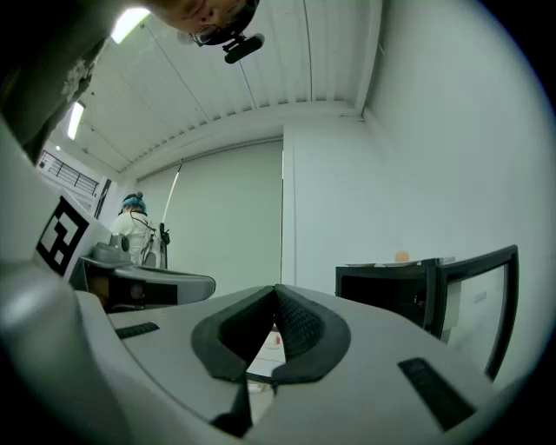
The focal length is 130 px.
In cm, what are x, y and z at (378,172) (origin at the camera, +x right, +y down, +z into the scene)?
(94.6, -46.4, 103.5)

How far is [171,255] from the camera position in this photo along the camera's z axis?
137.1 centimetres

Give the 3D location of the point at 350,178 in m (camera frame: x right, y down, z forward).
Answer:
(0.645, -0.384, 1.070)

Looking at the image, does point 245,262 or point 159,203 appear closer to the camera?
point 245,262

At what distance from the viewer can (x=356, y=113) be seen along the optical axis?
130.6 cm

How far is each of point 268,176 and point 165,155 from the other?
2.099 m

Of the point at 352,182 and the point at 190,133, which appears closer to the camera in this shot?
the point at 352,182

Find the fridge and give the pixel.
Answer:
(387,291)

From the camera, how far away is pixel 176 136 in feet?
5.977

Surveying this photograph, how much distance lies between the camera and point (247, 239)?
124.4cm

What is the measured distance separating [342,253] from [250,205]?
38.55 inches

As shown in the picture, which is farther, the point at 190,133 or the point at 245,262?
the point at 190,133

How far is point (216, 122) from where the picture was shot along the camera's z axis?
165.0 cm

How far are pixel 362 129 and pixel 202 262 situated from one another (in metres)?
2.425

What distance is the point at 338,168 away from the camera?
1127 mm

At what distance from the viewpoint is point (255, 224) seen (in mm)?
1274

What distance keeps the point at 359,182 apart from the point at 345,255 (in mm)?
667

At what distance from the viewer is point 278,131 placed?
155.7 centimetres
